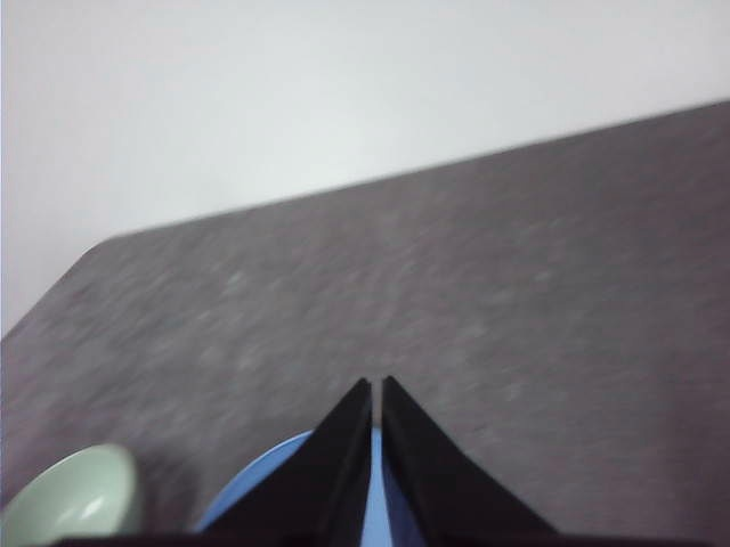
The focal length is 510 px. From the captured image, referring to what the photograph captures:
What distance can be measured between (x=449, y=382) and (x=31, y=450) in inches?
19.00

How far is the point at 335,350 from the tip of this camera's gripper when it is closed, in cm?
40.2

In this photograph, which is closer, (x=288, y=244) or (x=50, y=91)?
(x=288, y=244)

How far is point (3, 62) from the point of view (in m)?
0.80

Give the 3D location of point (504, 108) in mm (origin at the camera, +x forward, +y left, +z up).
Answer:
(678, -172, 215)

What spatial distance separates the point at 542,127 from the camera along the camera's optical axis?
26.91 inches

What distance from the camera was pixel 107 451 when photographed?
1.504 ft

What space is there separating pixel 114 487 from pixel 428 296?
1.118ft

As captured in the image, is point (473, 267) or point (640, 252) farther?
point (473, 267)

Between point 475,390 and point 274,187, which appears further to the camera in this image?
point 274,187

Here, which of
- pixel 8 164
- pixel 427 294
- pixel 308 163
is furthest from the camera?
pixel 8 164

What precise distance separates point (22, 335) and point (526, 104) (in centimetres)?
82.6

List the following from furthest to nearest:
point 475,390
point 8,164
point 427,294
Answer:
point 8,164 → point 427,294 → point 475,390

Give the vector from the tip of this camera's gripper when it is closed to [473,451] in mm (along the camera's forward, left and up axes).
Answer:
(258, -73, -104)

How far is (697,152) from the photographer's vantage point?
0.56m

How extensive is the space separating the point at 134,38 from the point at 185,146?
6.59 inches

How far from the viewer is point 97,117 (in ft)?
2.72

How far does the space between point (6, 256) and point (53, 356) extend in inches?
21.93

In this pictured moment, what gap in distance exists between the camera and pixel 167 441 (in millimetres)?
509

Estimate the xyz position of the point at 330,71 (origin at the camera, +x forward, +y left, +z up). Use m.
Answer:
(0.695, 0.059, 0.271)

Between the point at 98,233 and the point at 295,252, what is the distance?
1.743ft

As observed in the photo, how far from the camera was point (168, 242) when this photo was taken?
0.89 meters

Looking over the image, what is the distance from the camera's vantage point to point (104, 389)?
24.31 inches

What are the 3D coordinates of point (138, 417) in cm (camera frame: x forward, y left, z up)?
(55.3, 25.2, -15.6)

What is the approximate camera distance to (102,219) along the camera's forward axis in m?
0.98

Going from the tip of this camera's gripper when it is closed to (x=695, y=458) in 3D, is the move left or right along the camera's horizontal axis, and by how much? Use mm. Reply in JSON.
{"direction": "right", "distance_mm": 201}

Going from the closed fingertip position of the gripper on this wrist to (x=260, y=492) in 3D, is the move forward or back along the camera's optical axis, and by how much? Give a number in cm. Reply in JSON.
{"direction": "back", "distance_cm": 4.7}
